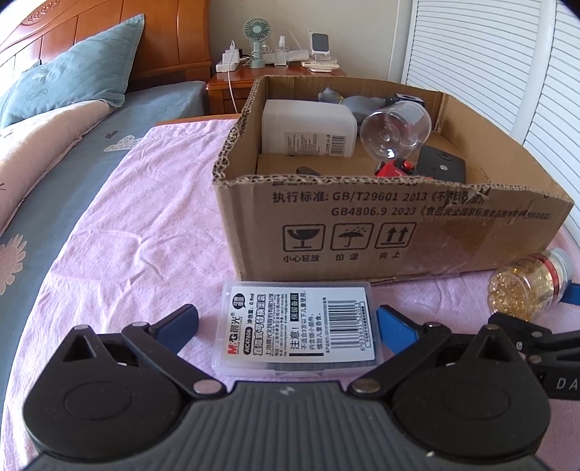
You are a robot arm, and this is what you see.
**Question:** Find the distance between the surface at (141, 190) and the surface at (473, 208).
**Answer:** 27.3 cm

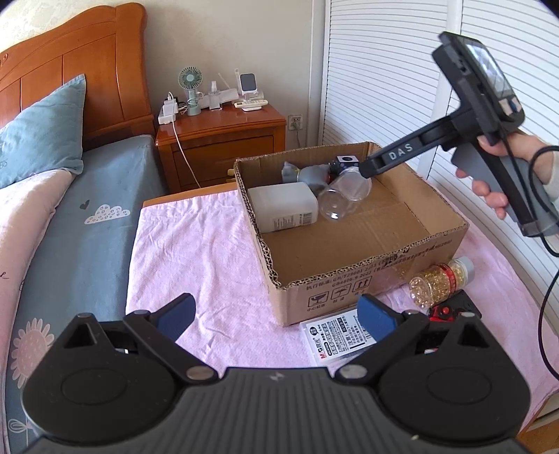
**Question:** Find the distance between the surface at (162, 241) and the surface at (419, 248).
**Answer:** 33.7 cm

